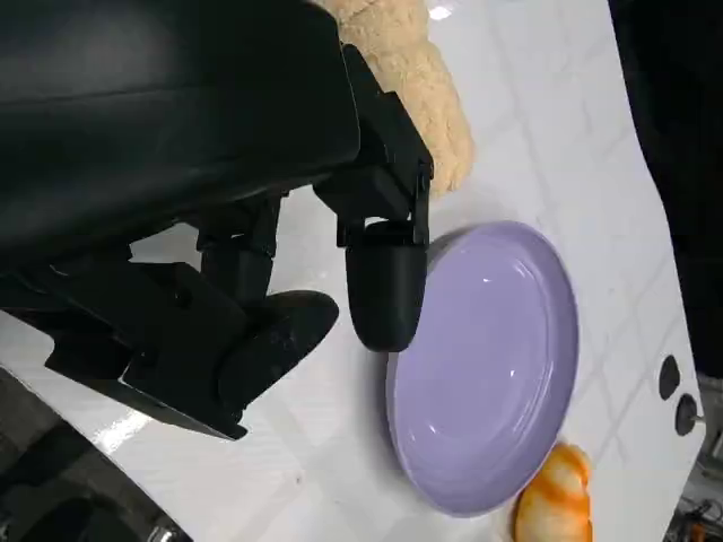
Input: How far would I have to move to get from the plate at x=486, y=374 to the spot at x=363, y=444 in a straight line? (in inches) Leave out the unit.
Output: 4.5
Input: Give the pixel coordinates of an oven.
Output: not in this picture
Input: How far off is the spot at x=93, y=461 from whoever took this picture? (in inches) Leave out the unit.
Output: 31.3
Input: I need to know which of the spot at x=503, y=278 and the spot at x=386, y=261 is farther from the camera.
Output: spot at x=503, y=278
